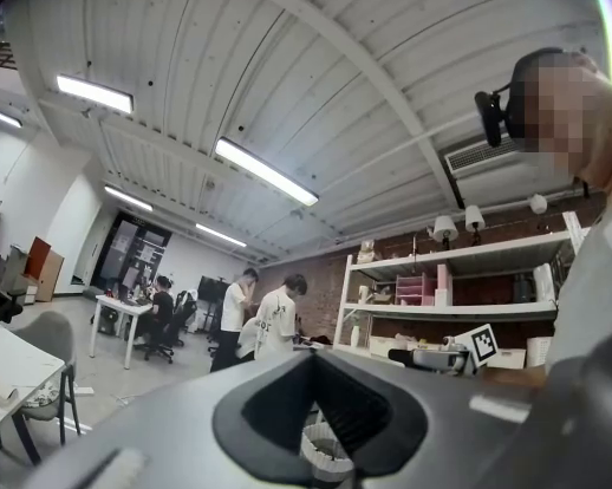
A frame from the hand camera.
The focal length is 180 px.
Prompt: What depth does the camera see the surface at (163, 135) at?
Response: Around 186.8 centimetres.

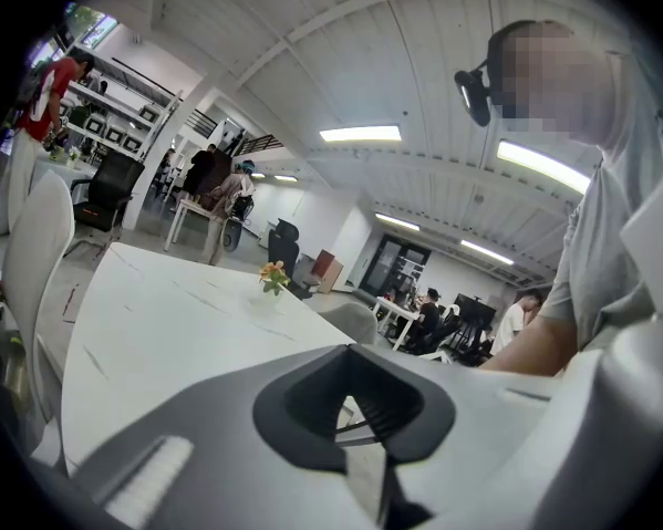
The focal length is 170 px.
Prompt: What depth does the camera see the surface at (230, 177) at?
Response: Around 188.6 centimetres.

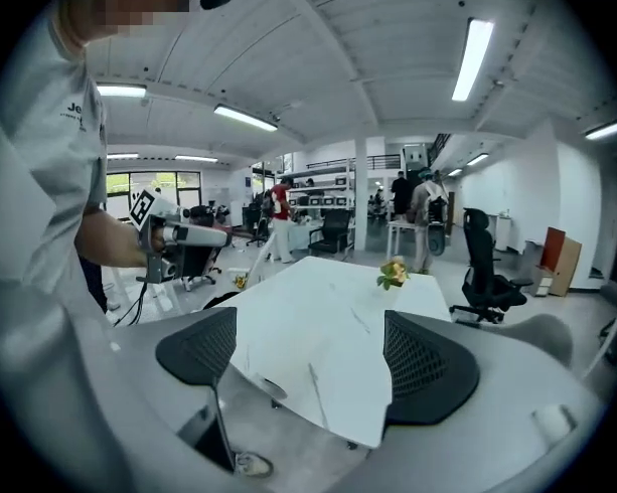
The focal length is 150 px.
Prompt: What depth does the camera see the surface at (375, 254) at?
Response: Around 319.9 centimetres.

